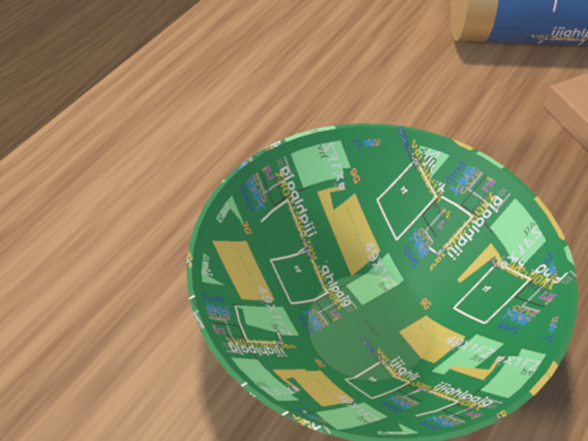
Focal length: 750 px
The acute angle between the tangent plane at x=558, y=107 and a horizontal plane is 90°.
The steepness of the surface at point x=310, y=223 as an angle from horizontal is 46°.
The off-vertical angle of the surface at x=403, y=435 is 39°.
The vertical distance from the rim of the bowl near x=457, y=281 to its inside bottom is 46 millimeters.
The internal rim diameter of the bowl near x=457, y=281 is 134 millimeters.
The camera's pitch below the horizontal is 51°.
